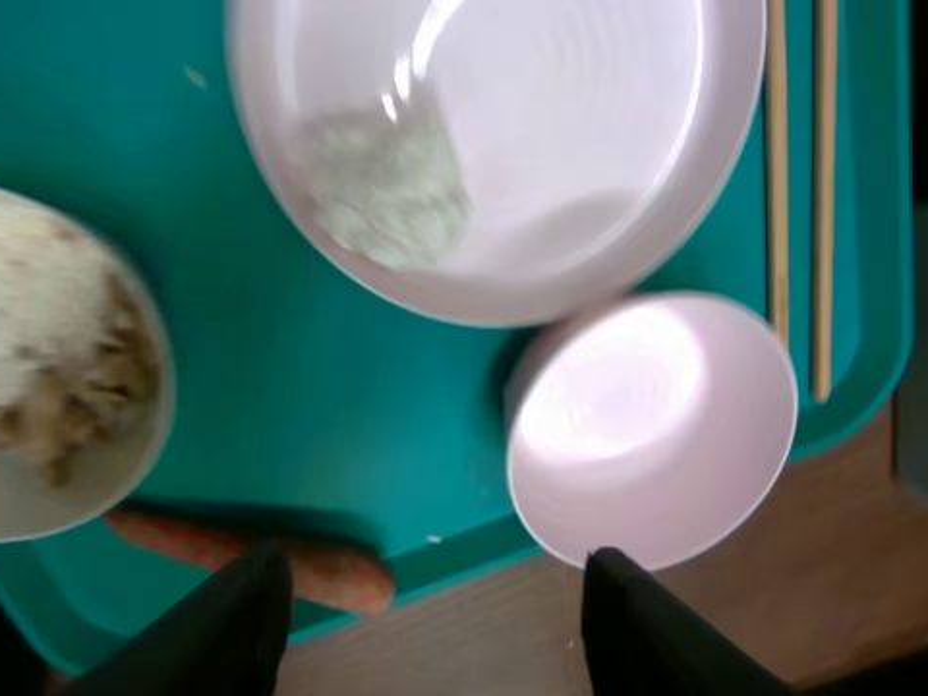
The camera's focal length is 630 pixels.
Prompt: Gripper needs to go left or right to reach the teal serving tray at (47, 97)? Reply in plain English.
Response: Confirmed: left.

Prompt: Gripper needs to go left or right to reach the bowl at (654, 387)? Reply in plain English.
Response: Confirmed: right.

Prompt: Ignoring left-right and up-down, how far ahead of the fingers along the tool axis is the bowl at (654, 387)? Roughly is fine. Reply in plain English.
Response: I'd say 0.18 meters.

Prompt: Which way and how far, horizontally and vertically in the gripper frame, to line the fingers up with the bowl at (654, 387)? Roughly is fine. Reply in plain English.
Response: It's 0.10 meters right and 0.07 meters down in the gripper's frame.

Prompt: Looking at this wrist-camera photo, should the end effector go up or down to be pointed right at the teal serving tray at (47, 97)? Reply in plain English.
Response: Up in the wrist-cam view.

